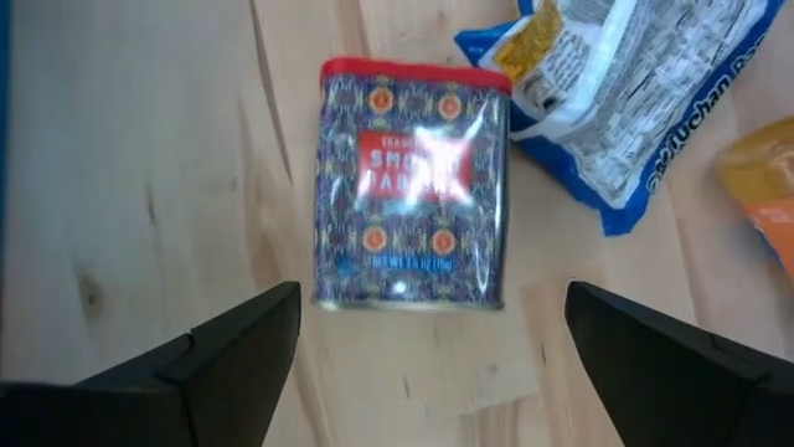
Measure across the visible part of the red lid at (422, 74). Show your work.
Real size ≈ 6.2 cm
Endpoints: (323, 66), (510, 81)
Size in the image = √((510 - 323)² + (81 - 66)²) = 188 px
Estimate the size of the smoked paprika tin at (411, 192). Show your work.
Real size ≈ 7.8 cm
Endpoints: (408, 308), (415, 65)
Size in the image = √((415 - 408)² + (308 - 65)²) = 243 px
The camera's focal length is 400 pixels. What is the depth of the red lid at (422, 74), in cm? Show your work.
Distance from the camera = focal length · real size / size in the image = 400 · 6.2 / 188 = 13.2 cm
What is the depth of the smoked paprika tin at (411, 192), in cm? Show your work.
Distance from the camera = focal length · real size / size in the image = 400 · 7.8 / 243 = 12.8 cm
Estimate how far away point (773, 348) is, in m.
0.201
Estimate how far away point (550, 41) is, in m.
0.146
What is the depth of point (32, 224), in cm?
15.1
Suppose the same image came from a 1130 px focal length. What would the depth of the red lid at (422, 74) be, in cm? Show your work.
Distance from the camera = focal length · real size / size in the image = 1130 · 6.2 / 188 = 37.3 cm
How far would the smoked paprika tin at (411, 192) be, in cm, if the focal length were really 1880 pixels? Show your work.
Distance from the camera = focal length · real size / size in the image = 1880 · 7.8 / 243 = 60.3 cm
